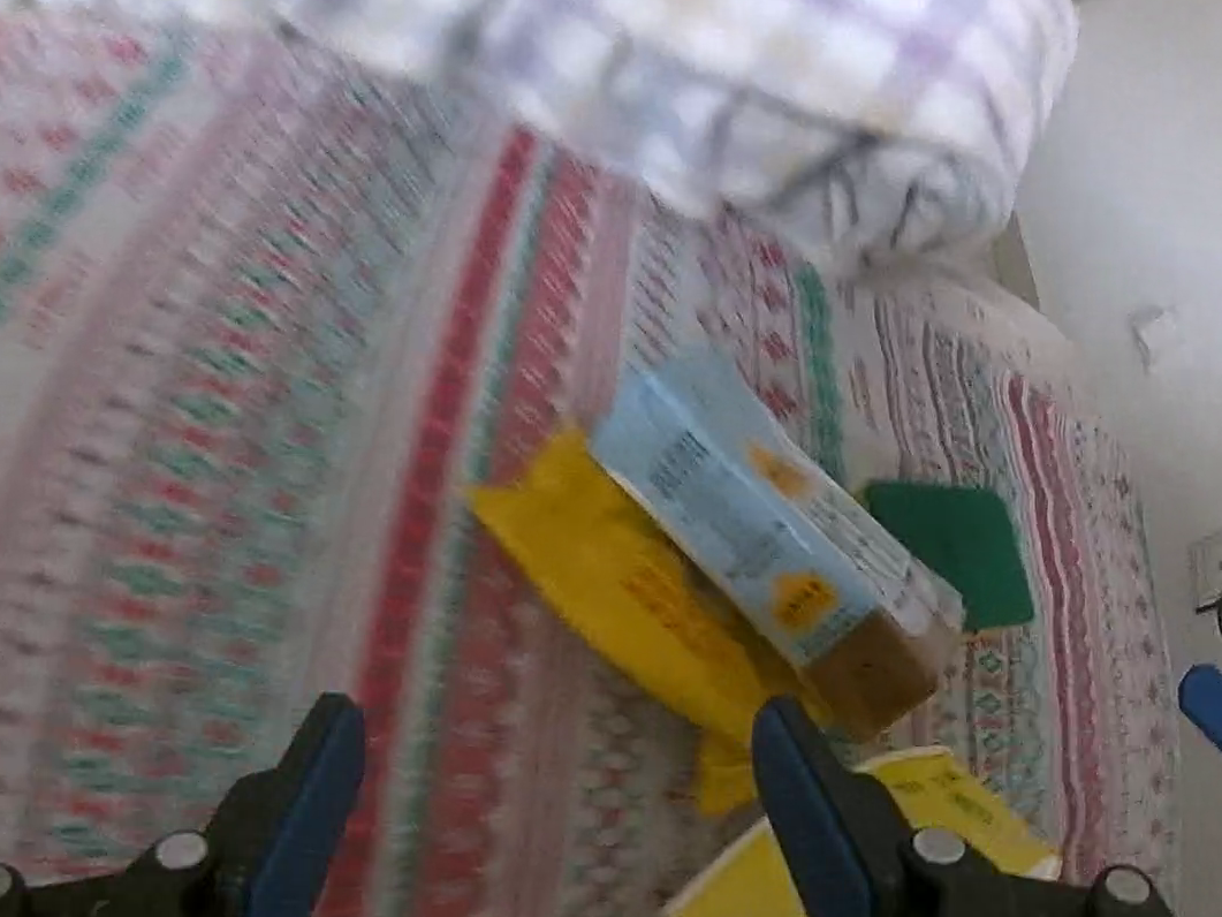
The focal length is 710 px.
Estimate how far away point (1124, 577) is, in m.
0.343
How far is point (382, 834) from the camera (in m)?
0.165
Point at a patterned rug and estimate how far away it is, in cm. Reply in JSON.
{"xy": [128, 369], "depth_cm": 18.2}
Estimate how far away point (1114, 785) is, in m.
0.275
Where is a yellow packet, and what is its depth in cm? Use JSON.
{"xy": [596, 556], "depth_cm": 20.1}
